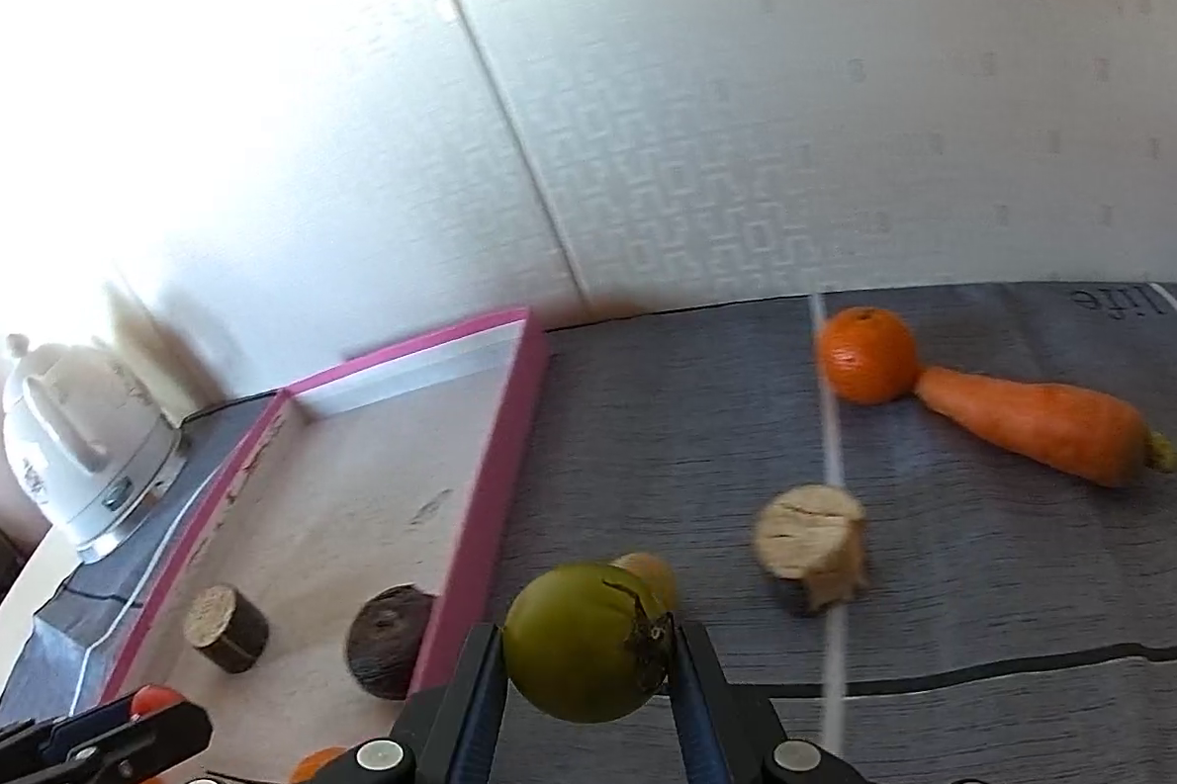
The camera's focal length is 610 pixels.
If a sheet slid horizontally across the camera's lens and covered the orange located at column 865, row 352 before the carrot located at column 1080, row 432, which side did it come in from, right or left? left
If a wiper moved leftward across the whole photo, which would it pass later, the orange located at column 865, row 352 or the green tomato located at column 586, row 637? the green tomato
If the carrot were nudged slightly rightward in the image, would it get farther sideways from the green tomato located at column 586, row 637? yes
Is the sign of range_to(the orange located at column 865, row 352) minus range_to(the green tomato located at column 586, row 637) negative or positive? positive
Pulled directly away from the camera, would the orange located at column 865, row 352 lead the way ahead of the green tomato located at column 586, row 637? yes
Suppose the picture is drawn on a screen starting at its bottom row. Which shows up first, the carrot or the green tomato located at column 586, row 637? the green tomato
